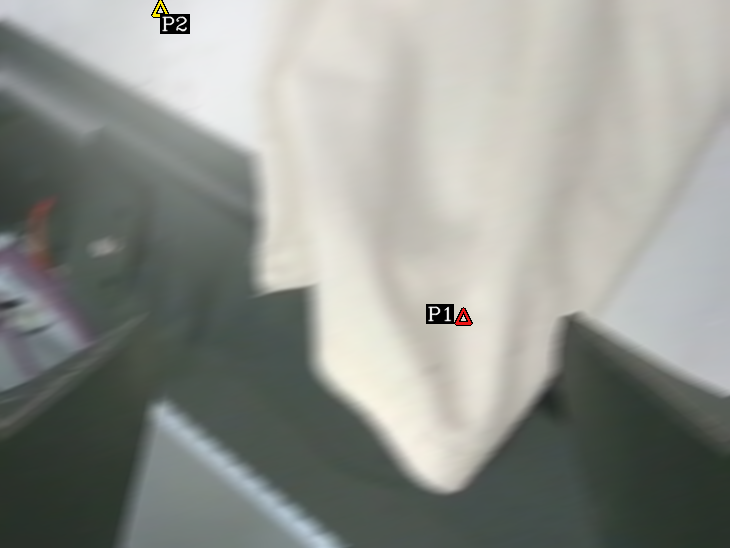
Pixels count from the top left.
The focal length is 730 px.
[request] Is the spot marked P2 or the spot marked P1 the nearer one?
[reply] The spot marked P1 is in front.
